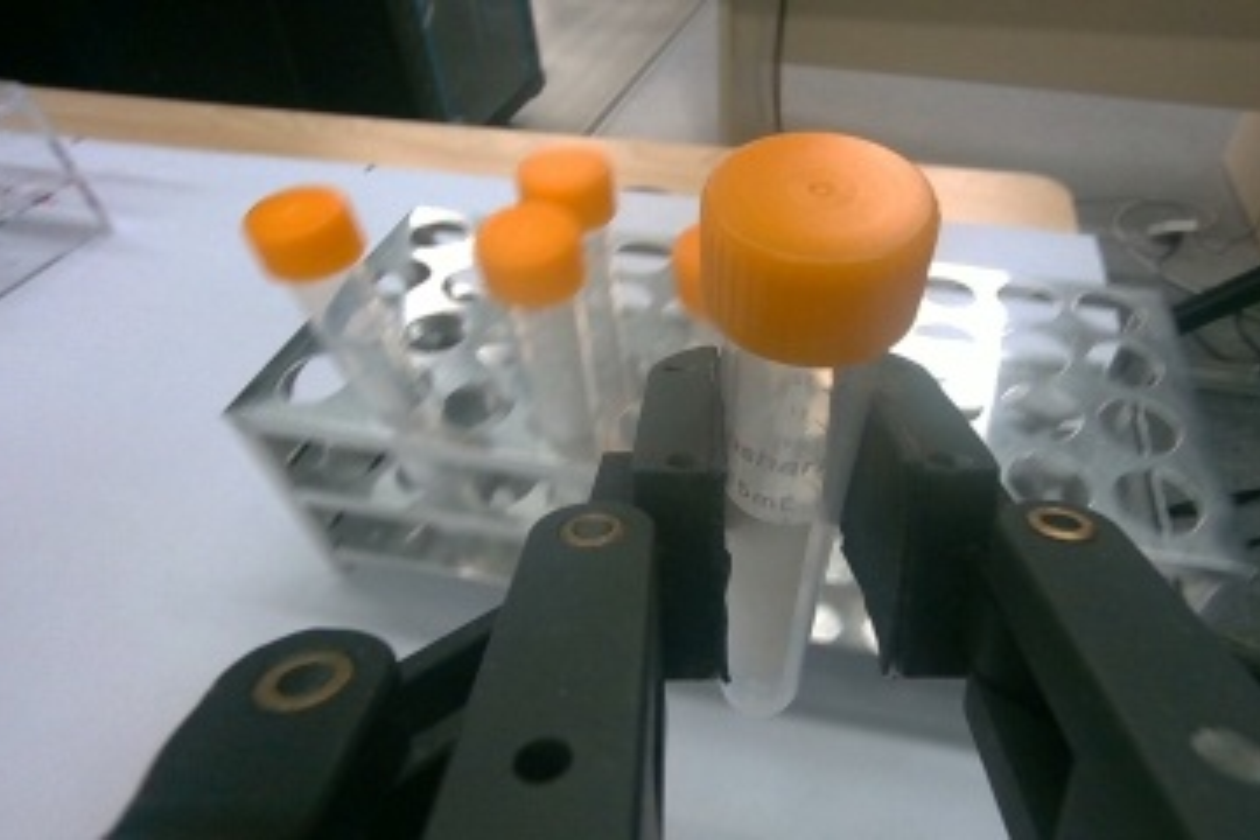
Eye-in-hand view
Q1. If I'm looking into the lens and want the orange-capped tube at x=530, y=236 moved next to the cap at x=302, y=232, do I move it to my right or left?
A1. Right.

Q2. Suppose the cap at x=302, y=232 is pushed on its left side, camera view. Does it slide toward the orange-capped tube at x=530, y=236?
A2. Yes.

